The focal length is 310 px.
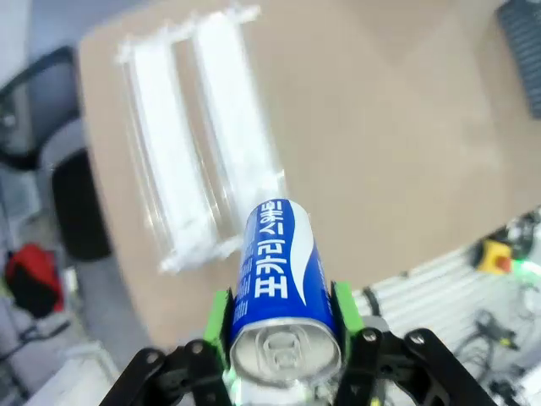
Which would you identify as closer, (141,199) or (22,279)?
(141,199)

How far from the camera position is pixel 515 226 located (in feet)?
2.101

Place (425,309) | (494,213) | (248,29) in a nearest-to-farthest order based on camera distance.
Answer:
(248,29) < (494,213) < (425,309)

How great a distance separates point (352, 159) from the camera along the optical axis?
484mm

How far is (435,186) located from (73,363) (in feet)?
6.417

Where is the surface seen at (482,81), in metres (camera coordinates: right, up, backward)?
(0.425, 0.255, -0.479)

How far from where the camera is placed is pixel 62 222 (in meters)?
0.950

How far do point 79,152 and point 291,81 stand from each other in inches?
33.88

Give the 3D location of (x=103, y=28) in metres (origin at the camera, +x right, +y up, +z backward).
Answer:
(-0.312, 0.334, -0.442)

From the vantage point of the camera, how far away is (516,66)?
0.477 m

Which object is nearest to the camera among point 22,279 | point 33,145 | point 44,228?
point 33,145

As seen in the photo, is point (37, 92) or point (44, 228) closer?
point (37, 92)

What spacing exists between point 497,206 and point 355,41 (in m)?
0.423

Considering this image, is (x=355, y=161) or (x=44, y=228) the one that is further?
(x=44, y=228)

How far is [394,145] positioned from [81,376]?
1.733 metres

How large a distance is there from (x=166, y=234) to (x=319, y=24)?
0.438m

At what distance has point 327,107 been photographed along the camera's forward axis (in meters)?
0.474

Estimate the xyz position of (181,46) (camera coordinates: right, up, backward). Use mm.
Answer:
(-150, 269, -450)

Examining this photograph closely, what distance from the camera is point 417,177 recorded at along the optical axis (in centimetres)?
49.1

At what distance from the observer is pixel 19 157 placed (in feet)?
2.529

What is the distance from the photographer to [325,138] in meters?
0.479

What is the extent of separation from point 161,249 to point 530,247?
35.65 inches

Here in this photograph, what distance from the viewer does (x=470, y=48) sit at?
47.2cm
